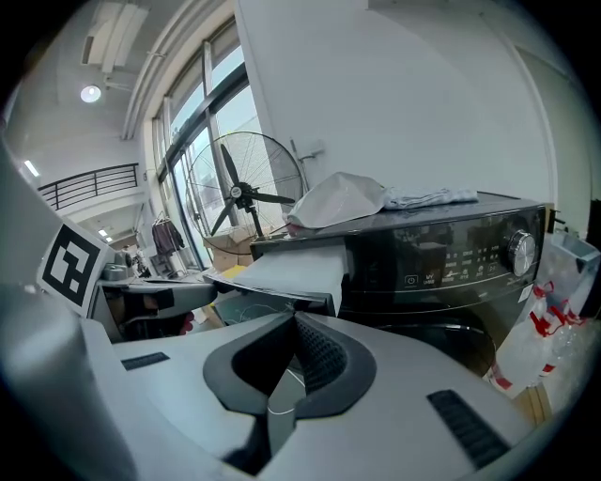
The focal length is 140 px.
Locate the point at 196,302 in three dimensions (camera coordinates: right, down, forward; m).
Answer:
(-0.119, 0.069, 0.138)

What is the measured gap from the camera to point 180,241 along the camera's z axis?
246.0cm

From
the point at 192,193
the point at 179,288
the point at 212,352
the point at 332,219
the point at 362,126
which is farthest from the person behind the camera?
the point at 192,193

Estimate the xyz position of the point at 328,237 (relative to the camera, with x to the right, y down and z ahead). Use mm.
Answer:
(43, -8, 204)

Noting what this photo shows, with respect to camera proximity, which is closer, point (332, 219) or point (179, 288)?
point (179, 288)

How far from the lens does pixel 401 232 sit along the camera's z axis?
0.150m

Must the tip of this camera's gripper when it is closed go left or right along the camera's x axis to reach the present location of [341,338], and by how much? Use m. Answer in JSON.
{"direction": "right", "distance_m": 0.030}

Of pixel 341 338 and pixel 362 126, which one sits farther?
pixel 362 126

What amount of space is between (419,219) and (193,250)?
3.227 metres

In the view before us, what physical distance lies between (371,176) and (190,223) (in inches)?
115.35

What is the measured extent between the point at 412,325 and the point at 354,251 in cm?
13.7

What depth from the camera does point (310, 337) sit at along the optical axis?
0.084 m

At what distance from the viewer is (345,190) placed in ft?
0.791

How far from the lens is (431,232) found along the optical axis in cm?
13.4

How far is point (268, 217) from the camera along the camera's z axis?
110.2 centimetres

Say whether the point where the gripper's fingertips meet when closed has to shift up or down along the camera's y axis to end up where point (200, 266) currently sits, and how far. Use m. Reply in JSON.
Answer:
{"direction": "down", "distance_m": 0.423}

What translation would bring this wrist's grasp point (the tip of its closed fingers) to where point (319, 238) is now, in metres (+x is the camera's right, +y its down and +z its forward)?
(0.039, -0.060, 0.108)

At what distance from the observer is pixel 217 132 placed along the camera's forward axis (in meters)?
1.412

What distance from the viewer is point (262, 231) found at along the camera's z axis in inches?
38.71

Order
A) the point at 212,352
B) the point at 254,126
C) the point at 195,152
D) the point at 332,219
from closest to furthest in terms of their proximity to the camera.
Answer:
the point at 212,352
the point at 332,219
the point at 254,126
the point at 195,152

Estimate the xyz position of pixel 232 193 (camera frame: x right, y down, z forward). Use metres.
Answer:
(-0.379, -0.280, 0.744)

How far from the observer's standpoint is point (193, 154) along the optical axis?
5.590 feet

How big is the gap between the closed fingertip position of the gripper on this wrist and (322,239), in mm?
129

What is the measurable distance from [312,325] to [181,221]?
3.243m

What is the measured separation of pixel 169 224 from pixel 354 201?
128.77 inches

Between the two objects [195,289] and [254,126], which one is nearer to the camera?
[195,289]

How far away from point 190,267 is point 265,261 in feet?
12.271
